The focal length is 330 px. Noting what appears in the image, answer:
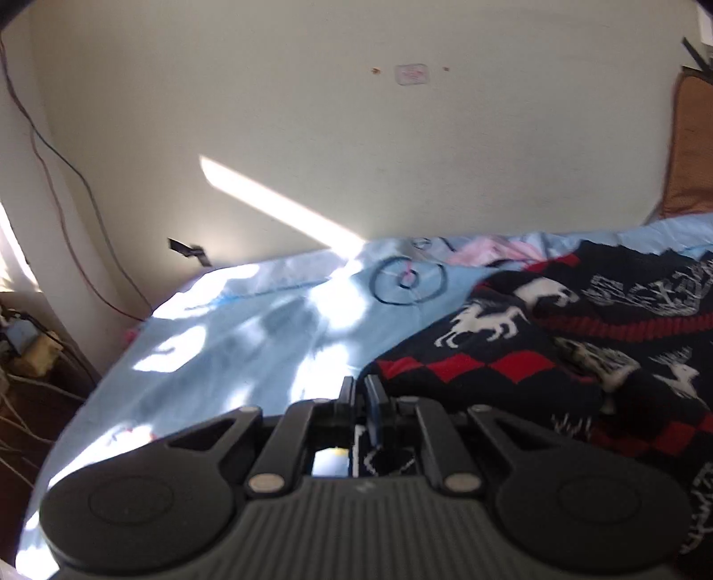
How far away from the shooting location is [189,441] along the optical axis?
0.238 feet

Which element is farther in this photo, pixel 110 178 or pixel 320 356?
pixel 110 178

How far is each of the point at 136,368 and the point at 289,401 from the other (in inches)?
9.34

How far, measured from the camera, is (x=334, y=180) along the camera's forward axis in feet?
1.272

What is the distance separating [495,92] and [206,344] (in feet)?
1.423

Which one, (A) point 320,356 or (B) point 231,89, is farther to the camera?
(B) point 231,89

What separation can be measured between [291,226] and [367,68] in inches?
9.06

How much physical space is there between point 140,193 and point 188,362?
1.024ft

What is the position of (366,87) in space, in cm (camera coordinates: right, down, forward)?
(0.3, -24.7, 31.2)

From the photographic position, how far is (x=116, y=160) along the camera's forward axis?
38.0cm

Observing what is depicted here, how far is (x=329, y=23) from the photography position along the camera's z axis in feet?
0.872

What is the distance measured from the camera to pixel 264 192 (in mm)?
404

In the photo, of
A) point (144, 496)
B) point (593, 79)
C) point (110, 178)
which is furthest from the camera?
point (110, 178)

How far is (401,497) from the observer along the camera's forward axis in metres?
0.056

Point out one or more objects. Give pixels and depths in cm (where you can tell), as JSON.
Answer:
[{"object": "dark knitted sweater", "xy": [556, 356]}, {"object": "light blue bedsheet", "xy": [250, 331], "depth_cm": 32.9}]

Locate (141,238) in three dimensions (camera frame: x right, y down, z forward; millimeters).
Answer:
(-380, -120, 463)

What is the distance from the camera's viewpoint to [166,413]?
0.267 metres

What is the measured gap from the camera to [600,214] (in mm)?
355
